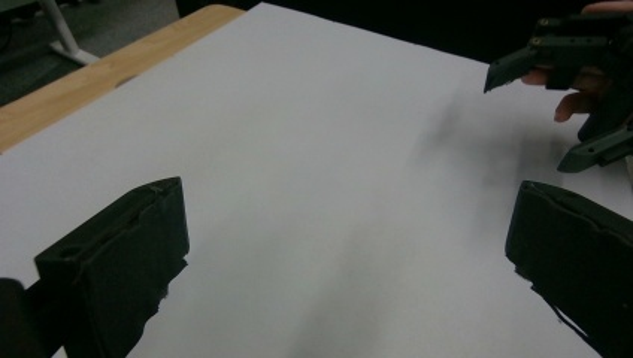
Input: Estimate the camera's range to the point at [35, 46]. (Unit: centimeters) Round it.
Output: 151 centimeters from the camera.
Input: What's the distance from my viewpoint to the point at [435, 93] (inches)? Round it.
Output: I'd say 15 inches.
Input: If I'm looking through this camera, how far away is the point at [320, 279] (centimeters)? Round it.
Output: Depth: 22 centimeters.
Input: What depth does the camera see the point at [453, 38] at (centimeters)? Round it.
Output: The camera is 66 centimeters from the point at [453, 38].
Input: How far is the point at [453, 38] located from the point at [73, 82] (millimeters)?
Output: Approximately 651 millimeters.
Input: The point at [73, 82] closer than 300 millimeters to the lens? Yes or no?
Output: no
